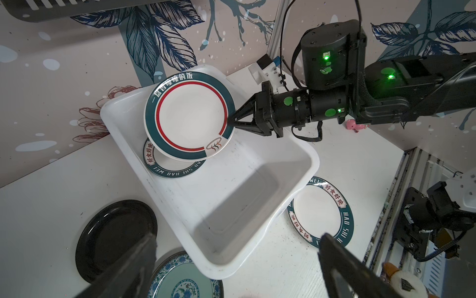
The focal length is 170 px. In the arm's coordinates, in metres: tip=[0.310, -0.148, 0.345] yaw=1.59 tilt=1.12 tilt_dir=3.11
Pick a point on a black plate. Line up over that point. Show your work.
Black plate: at (118, 227)
Going straight down, the gripper lands at: (222, 267)
Offset right in the image: about -0.230 m
Offset up in the image: about 0.078 m
Image right, in the arm's axes = (cos(yaw), sin(yaw)) = (cos(1.59), sin(1.59)) = (-0.019, 1.000)
Image up, in the arm's axes = (-sin(yaw), cos(yaw)) = (-1.000, -0.019)
Move = offset right * image right + offset up * image up = -0.230 * (-0.019, 1.000) + 0.078 * (-1.000, -0.019) = (-0.074, -0.231) m
Target = tip + move = (0.310, -0.148) + (-0.074, -0.231) = (0.236, -0.379) m
Distance to move = sqrt((-0.074)^2 + (-0.231)^2) = 0.243 m
Lined up already (within 0.02 m)? 0.243 >= 0.02, so no
